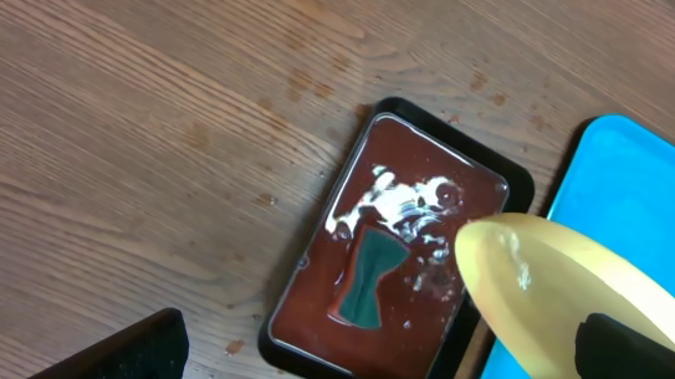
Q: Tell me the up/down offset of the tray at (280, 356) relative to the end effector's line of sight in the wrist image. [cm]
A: Target offset 23.8 centimetres down.
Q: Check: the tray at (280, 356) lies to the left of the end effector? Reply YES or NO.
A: YES
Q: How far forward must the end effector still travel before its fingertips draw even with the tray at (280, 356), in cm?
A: Still 20.1 centimetres.
